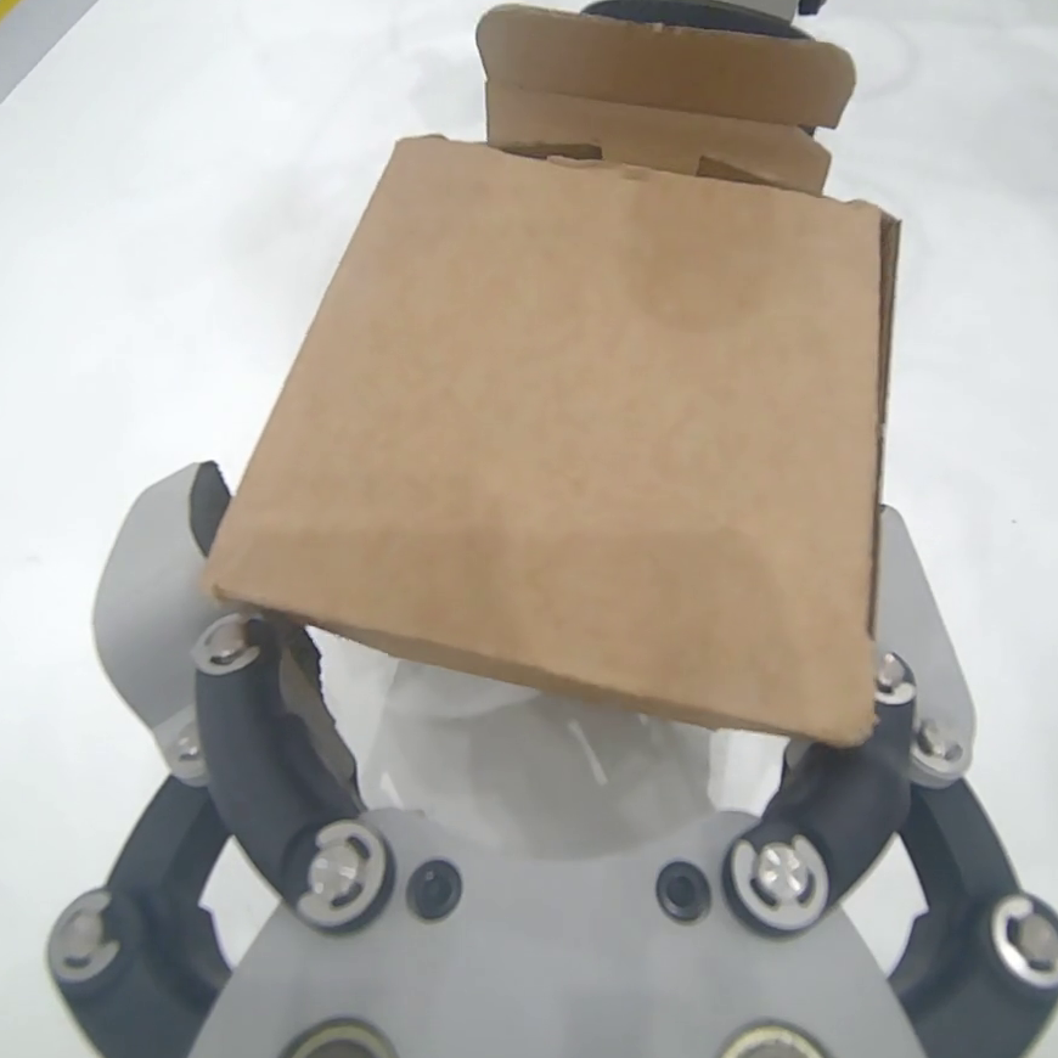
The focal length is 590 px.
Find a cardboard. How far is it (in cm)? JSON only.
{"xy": [572, 437], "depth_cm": 8.0}
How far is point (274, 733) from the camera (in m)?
0.073
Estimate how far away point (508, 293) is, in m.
0.089
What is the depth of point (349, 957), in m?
0.052
